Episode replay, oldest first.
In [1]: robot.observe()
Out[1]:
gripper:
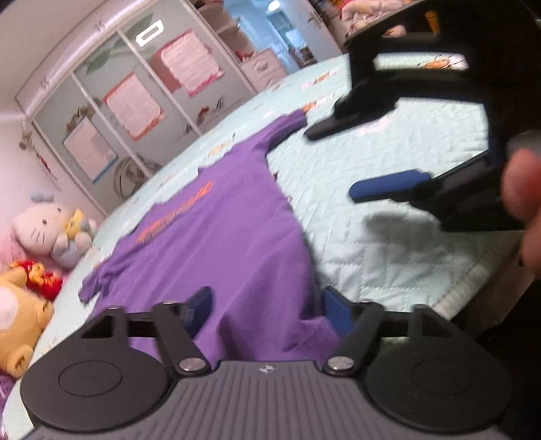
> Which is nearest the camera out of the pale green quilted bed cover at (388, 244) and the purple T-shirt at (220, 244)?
The pale green quilted bed cover
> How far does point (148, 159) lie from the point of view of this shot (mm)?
~2283 mm
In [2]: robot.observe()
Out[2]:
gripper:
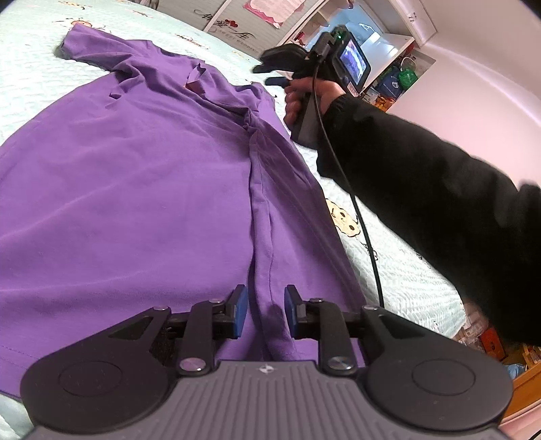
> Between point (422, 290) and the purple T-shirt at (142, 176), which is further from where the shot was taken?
Point (422, 290)
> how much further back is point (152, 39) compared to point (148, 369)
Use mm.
~369 mm
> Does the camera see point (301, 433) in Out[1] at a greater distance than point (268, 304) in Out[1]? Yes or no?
No
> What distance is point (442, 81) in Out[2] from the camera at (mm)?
~1779 mm
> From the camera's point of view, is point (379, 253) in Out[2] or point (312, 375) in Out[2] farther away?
Point (379, 253) in Out[2]
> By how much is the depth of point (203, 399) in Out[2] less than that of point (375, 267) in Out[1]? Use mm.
90 mm
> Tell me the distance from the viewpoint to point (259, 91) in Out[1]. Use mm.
~2216 mm
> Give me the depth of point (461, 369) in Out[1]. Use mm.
~44 mm
